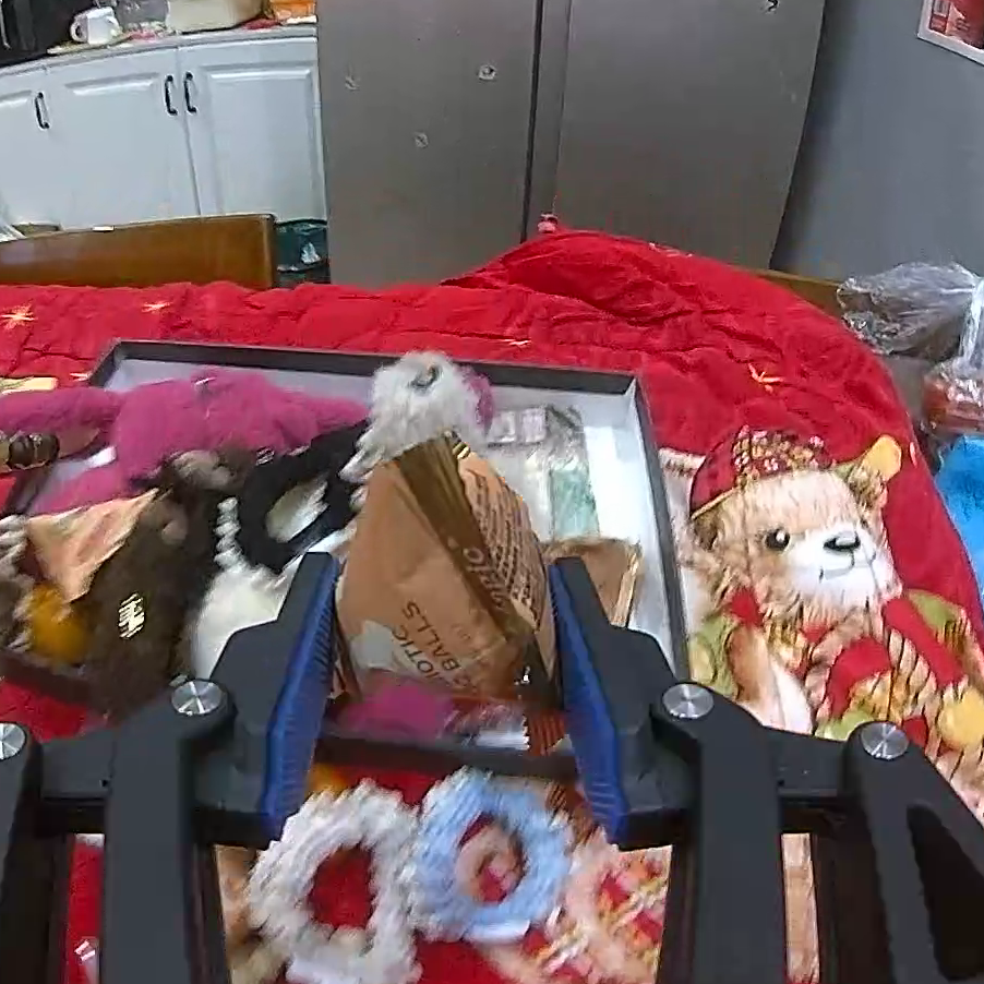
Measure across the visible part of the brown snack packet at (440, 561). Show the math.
Actual size ≈ 3.1 cm
Opposite edges: (351, 541), (547, 586)
Size in pixels = √((547 - 351)² + (586 - 541)²) = 201 px
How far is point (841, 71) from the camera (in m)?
0.948
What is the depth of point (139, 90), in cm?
151.2
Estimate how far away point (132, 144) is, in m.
1.608
